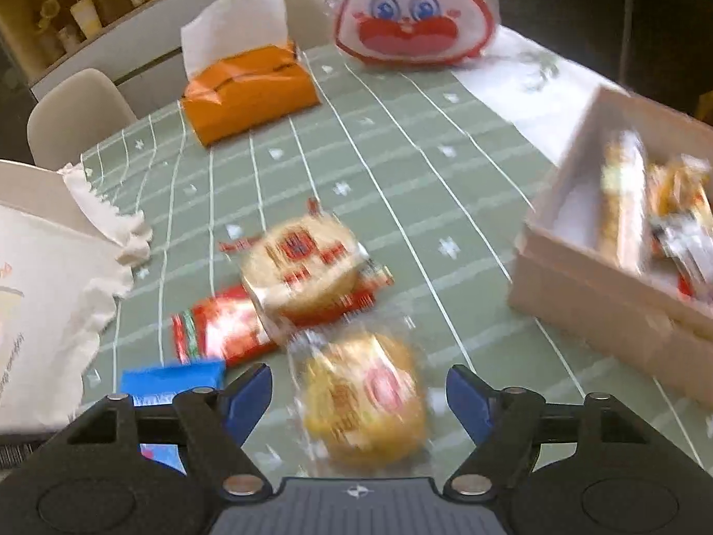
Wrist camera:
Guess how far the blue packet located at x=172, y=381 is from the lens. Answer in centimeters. Roughly 23.0 cm.
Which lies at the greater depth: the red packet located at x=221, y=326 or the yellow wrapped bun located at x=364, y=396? The more distant is the red packet.
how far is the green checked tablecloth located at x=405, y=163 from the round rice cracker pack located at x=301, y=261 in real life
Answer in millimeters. Straight line: 147 mm.
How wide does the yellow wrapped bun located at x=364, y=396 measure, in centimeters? 5.9 cm or so.
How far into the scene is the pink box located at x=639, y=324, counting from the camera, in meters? Estimated at 0.158 m.
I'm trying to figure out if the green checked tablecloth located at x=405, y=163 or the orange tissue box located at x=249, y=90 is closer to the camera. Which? Should be the green checked tablecloth.
